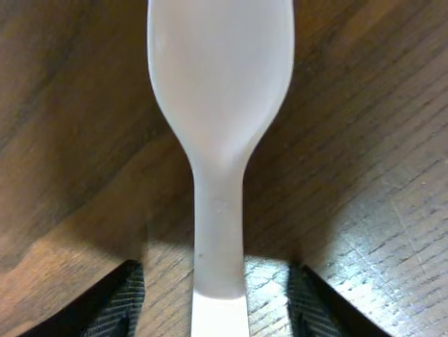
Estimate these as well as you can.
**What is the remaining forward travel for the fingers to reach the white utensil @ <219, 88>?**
Approx. 0.6 cm

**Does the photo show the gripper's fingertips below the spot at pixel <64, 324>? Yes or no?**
No

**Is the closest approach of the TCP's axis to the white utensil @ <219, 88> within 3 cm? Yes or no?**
No

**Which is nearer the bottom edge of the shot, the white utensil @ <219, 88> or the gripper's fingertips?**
The gripper's fingertips

